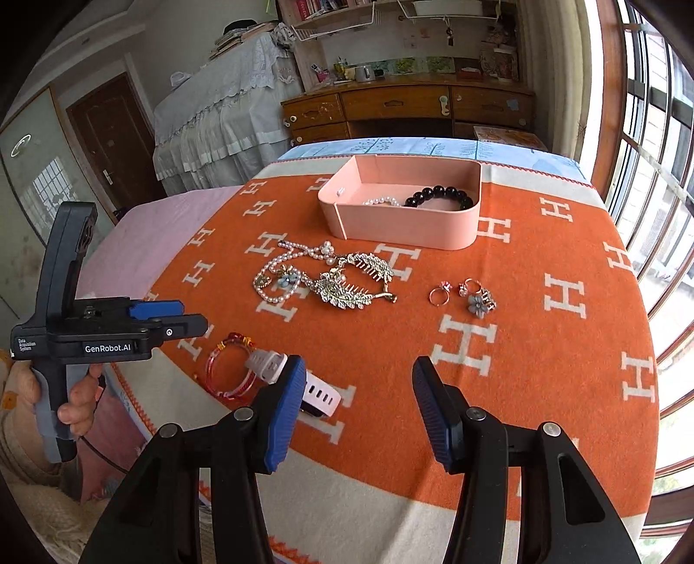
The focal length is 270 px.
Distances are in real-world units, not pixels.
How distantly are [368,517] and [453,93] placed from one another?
1.309 metres

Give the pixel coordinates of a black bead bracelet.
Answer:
(438, 195)

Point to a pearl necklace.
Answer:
[278, 278]

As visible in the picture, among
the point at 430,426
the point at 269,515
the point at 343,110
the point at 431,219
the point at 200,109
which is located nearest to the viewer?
the point at 430,426

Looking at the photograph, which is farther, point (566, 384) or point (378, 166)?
point (378, 166)

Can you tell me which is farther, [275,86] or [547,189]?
[275,86]

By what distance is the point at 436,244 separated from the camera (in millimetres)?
275

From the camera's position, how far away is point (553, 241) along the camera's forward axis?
251mm

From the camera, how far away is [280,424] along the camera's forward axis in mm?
75

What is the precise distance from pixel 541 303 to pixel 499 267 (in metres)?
0.060

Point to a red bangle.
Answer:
[211, 369]

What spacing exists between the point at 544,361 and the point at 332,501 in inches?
7.75

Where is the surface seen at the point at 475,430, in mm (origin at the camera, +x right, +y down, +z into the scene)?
(35, 40, 67)

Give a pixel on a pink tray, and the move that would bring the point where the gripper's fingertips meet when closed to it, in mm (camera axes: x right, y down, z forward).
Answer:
[404, 226], offset (47, -111, 144)

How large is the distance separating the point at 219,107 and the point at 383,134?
3.766ft

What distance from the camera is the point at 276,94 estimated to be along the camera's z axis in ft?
4.015

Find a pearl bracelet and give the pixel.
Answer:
[382, 201]

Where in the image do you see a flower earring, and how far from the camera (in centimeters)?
[479, 302], 21.3 centimeters

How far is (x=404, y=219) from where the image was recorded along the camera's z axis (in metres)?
0.265

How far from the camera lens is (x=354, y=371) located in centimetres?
21.2

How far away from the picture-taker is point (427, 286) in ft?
0.824

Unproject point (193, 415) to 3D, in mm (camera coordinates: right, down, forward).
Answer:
(-165, 119, 209)

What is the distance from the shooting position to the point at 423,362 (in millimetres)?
106
